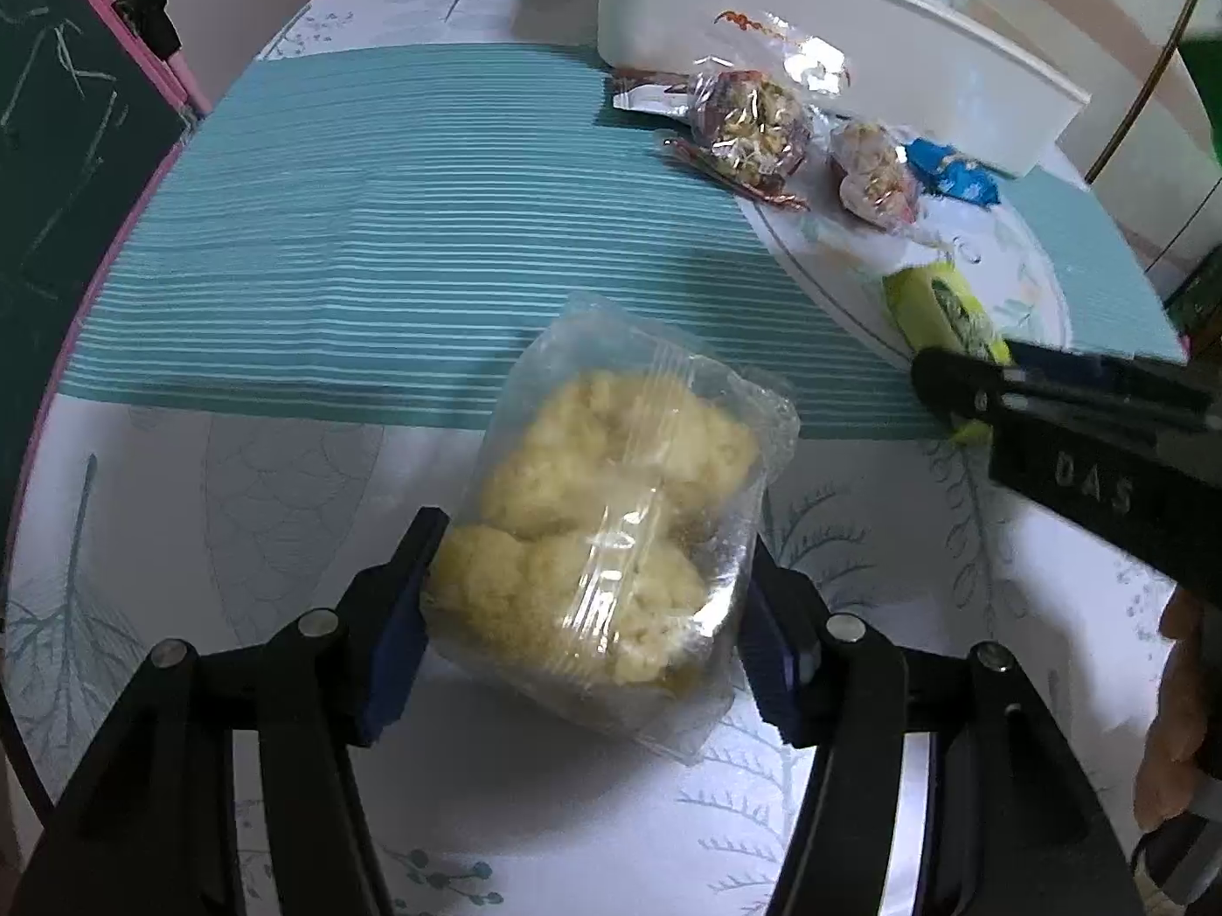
please estimate depth for the puffy white snack bag
I need it in inches. -> 3.6
Determine whether the puffy white snack bag is wider than 5 inches. (yes/no) -> no
